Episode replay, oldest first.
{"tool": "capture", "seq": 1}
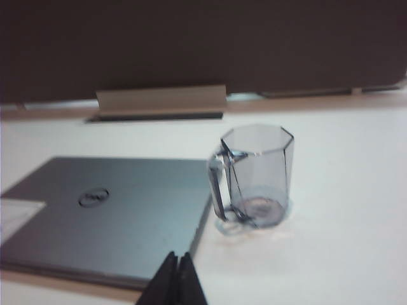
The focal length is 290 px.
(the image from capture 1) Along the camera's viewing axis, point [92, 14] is 72 cm out.
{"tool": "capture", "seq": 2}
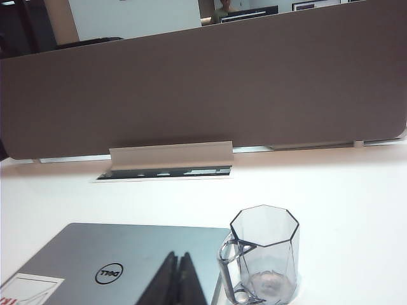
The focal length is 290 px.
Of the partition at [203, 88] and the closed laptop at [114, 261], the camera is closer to the closed laptop.
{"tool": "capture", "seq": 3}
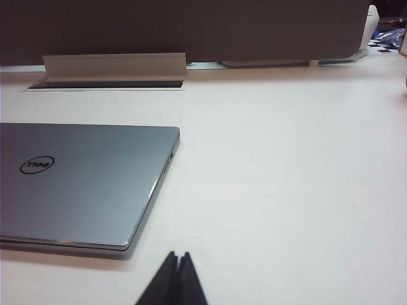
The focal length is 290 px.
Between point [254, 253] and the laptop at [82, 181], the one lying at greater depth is the laptop at [82, 181].
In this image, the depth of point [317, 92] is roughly 59 cm.
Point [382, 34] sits 97 cm from the camera.
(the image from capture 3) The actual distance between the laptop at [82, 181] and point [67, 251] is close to 9 cm.
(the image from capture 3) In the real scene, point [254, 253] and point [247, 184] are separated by 10 cm, point to point.
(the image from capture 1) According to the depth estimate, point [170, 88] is 76 cm from the camera.
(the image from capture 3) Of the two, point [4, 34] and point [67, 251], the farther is point [4, 34].
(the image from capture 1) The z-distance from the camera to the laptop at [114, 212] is 37 cm.
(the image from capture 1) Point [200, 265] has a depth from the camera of 30 cm.
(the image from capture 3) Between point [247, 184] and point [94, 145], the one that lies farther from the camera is point [94, 145].
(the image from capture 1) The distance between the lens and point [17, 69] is 85 cm.
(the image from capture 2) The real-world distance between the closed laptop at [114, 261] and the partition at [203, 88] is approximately 46 cm.
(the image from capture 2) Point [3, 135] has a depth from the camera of 95 cm.
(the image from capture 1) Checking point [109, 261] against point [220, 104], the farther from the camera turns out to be point [220, 104].
